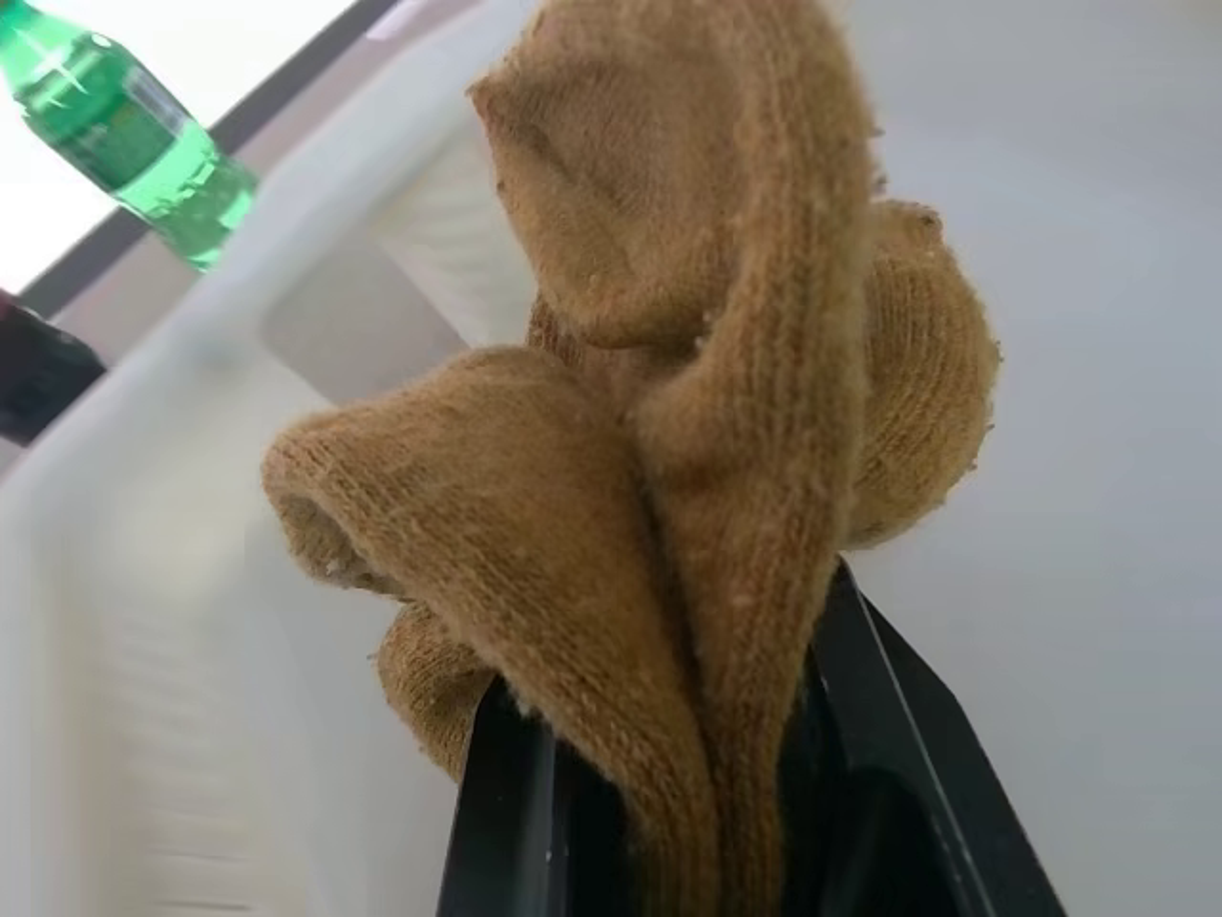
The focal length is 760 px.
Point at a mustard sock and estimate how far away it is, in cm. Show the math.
Position in the image: (709, 440)
Opposite edges: (516, 694), (858, 80)
Size in pixels = √((858 − 516)² + (694 − 80)²) = 703 px
Actual size ≈ 5.1 cm
Distance = focal length × actual size ÷ size in pixels = 760 × 5.1 ÷ 703 = 5.5 cm
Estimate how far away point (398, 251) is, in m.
0.180
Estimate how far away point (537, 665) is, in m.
0.055
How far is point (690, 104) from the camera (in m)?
0.061
